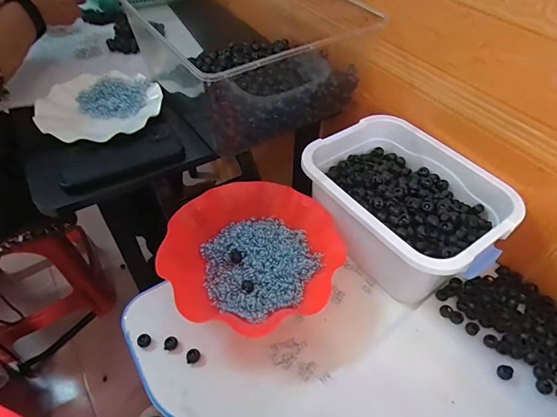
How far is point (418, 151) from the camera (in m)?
0.466
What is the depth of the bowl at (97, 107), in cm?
58.1
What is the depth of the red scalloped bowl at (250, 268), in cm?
50.1
